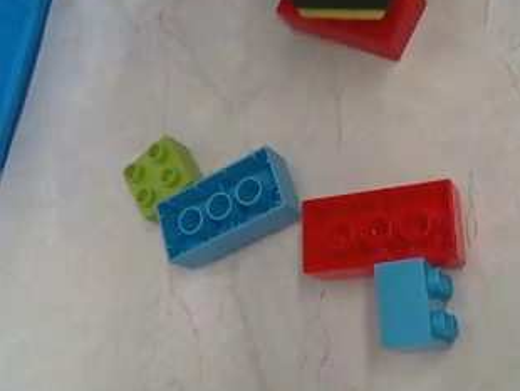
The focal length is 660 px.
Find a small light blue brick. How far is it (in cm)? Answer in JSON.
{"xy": [247, 202], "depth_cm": 29.9}
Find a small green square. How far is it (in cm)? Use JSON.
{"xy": [165, 170], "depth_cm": 32.0}
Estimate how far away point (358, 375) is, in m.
0.275
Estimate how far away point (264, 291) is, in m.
0.305
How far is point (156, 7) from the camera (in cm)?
38.3
